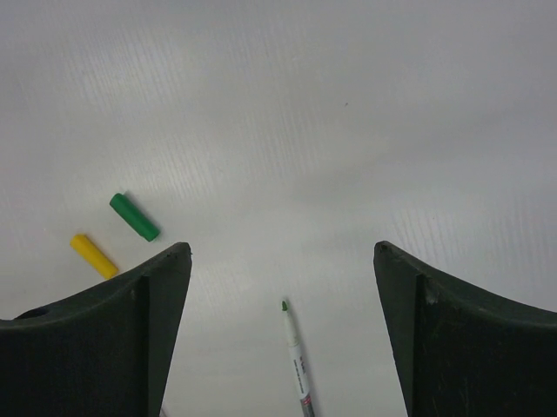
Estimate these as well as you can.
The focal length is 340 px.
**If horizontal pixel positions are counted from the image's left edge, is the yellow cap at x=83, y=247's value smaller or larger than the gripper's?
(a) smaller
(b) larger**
(a) smaller

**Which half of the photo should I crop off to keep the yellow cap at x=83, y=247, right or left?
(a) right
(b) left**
(a) right

